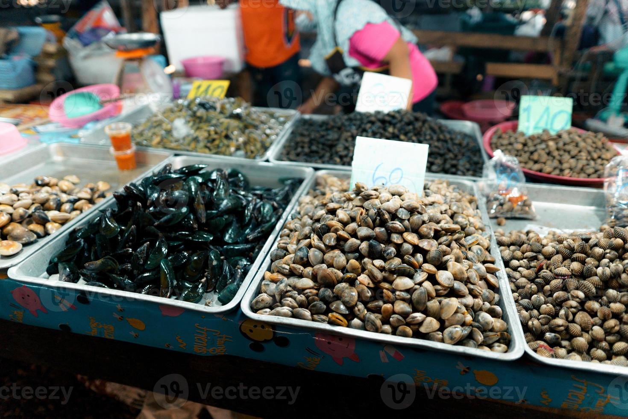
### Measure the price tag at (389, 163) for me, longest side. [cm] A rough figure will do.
12

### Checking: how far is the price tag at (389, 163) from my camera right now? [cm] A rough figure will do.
74

